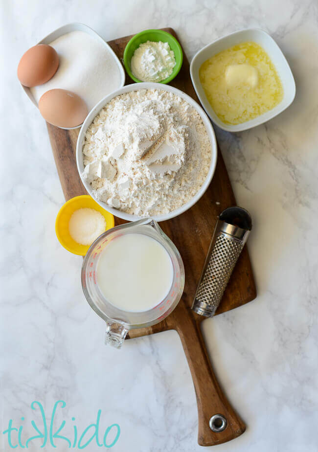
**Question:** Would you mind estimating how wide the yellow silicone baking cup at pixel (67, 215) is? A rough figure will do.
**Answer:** 7 centimetres

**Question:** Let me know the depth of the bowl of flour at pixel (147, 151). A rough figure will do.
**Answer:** 58 centimetres

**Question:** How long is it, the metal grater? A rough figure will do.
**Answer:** 14 centimetres

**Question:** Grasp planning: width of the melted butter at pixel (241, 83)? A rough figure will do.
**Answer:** 10 centimetres

